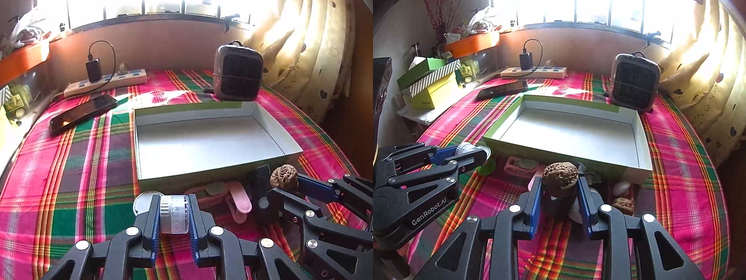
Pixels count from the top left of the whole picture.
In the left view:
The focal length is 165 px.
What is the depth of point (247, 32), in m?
0.465
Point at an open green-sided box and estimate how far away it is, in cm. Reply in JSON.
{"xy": [210, 146], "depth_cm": 24.4}
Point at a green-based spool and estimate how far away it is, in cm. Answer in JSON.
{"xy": [144, 203], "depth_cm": 14.7}
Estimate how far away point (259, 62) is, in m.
0.284
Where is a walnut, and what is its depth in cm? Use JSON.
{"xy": [283, 176], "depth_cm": 11.6}
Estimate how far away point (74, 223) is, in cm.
15.6
